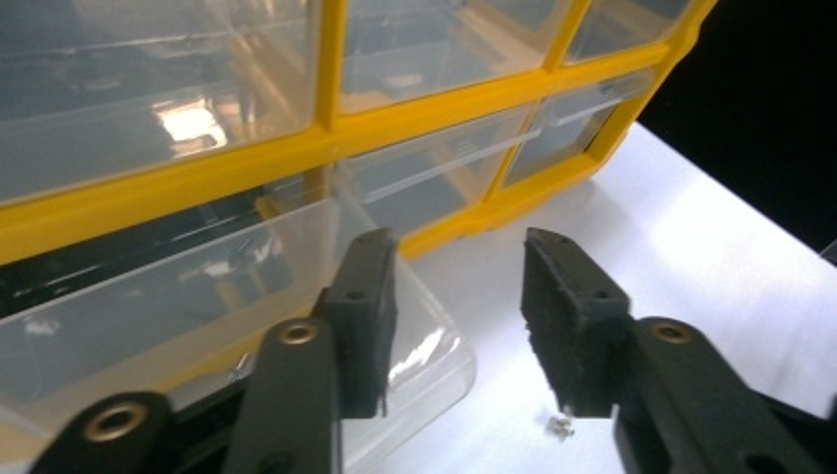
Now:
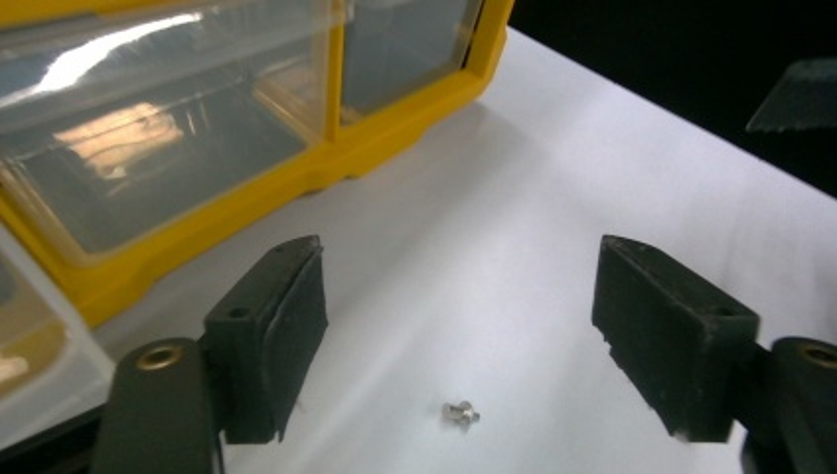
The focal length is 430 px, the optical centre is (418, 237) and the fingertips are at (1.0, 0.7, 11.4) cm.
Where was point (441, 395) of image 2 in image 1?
[549, 410]
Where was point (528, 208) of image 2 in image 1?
[621, 276]
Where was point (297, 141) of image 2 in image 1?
[463, 201]
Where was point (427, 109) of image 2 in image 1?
[554, 184]
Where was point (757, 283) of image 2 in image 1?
[814, 378]
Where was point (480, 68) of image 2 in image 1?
[600, 154]
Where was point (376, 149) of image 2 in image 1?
[513, 211]
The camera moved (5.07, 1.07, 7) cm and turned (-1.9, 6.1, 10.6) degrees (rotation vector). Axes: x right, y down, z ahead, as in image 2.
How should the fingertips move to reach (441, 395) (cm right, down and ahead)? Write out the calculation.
In image 1: (549, 410)
Lens distortion: small
Corrected for the turn = (549, 410) rotated by (1.9, -6.1, -10.6) degrees = (526, 367)
Parallax in x = 526 - 441 = 85 px
Pixels from centre = 526 - 418 = 108 px
Depth = (focal length * move right - pixels from centre * move ahead) / parallax = (430 * 5.07 - 108 * 7) / 85 = (2180.1 - 756) / 85 = 1424.1 / 85 = 16.8 cm
Right of the camera = (x - centre x) * depth / focal length = (441 - 418) * 16.8 / 430 = 0.9 cm
Down from the camera = (y - centre y) * depth / focal length = (395 - 237) * 16.8 / 430 = 6.2 cm
Offset = (right, down, depth) - fingertips = (0.9, 6.2, 16.8) - (1.0, 0.7, 11.4) = (-0.1, 5.5, 5.4) cm
Between the fingers? no
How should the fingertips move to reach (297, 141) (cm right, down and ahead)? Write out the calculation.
In image 1: (463, 201)
Lens distortion: small
Corrected for the turn = (463, 201) rotated by (1.9, -6.1, -10.6) degrees = (409, 183)
Parallax in x = 409 - 297 = 112 px
Pixels from centre = 409 - 418 = -9 px
Depth = (focal length * move right - pixels from centre * move ahead) / parallax = (430 * 5.07 - (-9) * 7) / 112 = (2180.1 - (-63)) / 112 = 2243.1 / 112 = 20.0 cm
Right of the camera = (x - centre x) * depth / focal length = (297 - 418) * 20.0 / 430 = -5.6 cm
Down from the camera = (y - centre y) * depth / focal length = (141 - 237) * 20.0 / 430 = -4.5 cm
Offset = (right, down, depth) - fingertips = (-5.6, -4.5, 20.0) - (1.0, 0.7, 11.4) = (-6.6, -5.2, 8.6) cm
Between the fingers? no
